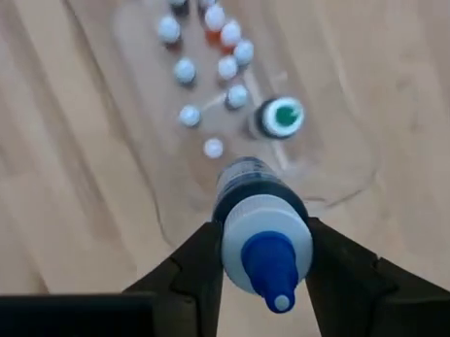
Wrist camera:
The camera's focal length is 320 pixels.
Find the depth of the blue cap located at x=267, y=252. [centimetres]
About 8.6 cm.
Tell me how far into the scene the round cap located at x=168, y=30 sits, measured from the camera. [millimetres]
It's 320 mm away.
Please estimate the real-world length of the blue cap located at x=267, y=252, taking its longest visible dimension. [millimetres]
I make the blue cap located at x=267, y=252 about 23 mm.
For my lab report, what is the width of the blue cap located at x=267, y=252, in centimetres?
1.3 cm, roughly.
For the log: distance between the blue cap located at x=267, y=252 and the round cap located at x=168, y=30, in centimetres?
About 29.9 cm.
